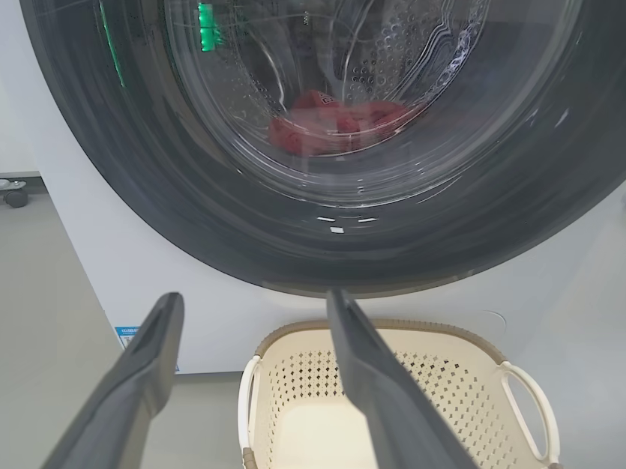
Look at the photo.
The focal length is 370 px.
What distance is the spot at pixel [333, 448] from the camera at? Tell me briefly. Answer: The spot at pixel [333, 448] sits about 17.5 inches away.
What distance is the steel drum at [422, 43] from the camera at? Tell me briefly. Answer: The steel drum at [422, 43] sits about 13.5 inches away.
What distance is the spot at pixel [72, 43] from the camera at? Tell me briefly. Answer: The spot at pixel [72, 43] sits about 8.4 inches away.
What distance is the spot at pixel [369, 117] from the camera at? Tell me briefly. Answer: The spot at pixel [369, 117] sits about 14.9 inches away.
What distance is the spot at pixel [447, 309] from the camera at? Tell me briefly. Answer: The spot at pixel [447, 309] sits about 18.1 inches away.
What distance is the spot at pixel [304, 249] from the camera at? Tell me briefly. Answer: The spot at pixel [304, 249] sits about 13.5 inches away.
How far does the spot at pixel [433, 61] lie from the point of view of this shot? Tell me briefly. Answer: It's roughly 13.8 inches from the lens.
